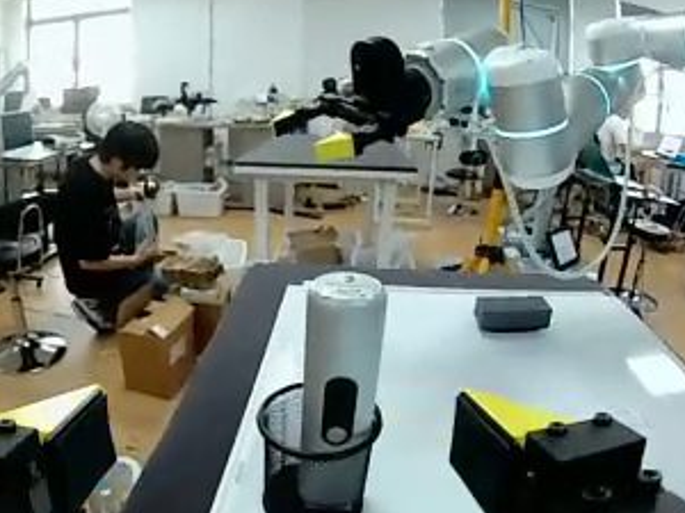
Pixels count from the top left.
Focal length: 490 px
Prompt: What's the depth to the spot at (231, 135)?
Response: The depth is 4.12 meters.

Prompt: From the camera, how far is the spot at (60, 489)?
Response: About 0.07 meters from the camera.

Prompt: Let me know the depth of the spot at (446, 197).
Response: Looks like 4.79 meters.

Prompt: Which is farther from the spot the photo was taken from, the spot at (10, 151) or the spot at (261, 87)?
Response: I think the spot at (261, 87).

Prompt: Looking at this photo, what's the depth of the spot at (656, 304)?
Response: Approximately 2.55 meters.

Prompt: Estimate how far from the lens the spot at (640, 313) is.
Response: Depth: 2.44 meters.

